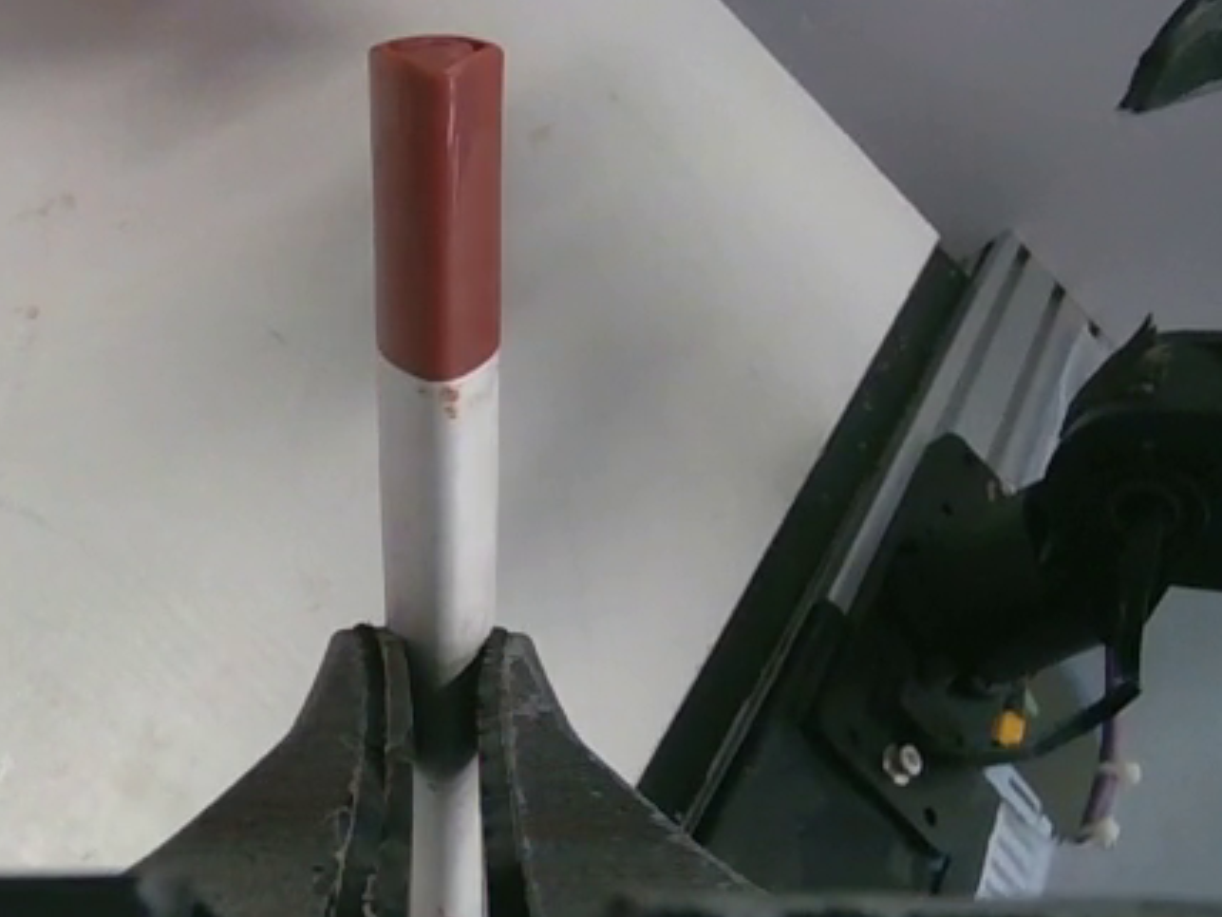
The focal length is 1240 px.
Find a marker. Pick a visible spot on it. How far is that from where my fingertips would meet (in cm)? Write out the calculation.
Where the fingertips would meet: at (454, 665), depth ≈ 14.9 cm
Marker: at (428, 78), depth ≈ 10.6 cm
Forward = object depth - fingertip depth = 10.6 - 14.9 = -4.3 cm
Right of the fingertips ≈ -0.2 cm
Down from the fingertips ≈ -5.6 cm
Distance = √(forward² + right² + down²) = √((-4.3)² + (-0.2)² + (-5.6)²) = 7.1 cm
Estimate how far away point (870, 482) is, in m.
0.50
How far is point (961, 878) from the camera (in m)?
0.42
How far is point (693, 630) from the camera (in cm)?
40.7
